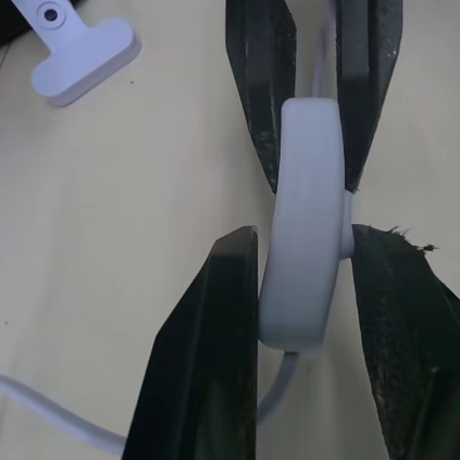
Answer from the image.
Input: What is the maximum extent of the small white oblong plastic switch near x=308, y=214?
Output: 5.2 centimetres
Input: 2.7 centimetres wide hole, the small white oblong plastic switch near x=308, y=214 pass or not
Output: yep
